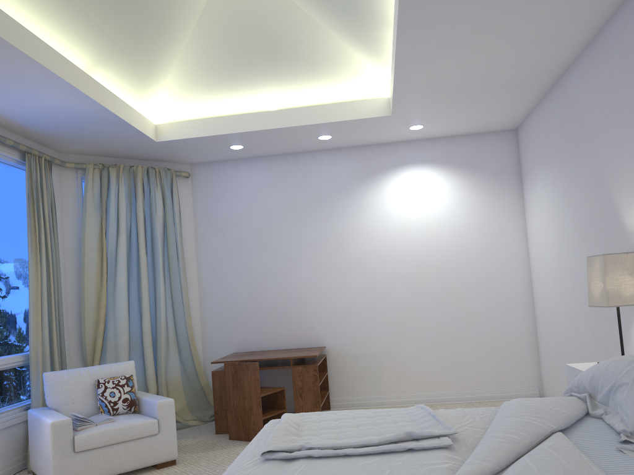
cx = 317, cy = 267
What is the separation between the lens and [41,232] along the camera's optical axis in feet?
14.0

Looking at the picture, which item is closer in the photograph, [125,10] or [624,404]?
[624,404]

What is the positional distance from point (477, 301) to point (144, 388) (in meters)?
3.14

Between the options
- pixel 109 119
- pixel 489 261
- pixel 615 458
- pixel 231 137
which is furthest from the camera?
pixel 489 261

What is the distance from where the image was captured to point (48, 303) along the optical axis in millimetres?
4314

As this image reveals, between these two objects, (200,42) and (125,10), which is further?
(200,42)

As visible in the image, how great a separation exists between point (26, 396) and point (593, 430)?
382 cm

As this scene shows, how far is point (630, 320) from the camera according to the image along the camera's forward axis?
3.12 m

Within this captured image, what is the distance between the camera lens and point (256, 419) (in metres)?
4.21

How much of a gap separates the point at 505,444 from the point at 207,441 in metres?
3.09

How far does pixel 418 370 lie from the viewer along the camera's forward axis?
5151mm

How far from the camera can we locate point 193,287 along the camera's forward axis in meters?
5.40

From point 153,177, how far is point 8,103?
1.63 metres

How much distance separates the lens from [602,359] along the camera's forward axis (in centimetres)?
357

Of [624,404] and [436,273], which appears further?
[436,273]

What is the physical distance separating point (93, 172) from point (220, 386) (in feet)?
7.20

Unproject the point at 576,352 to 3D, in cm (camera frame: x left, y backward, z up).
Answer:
(-191, -404, -63)

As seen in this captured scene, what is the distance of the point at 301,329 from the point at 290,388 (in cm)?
57

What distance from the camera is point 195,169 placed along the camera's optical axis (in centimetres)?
549

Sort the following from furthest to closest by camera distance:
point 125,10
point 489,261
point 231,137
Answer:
point 489,261
point 231,137
point 125,10

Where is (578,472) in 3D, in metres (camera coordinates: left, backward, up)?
(-0.69, -1.45, -0.54)

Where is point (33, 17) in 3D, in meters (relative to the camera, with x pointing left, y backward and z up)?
(1.60, -3.10, 1.41)

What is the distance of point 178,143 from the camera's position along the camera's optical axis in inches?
188
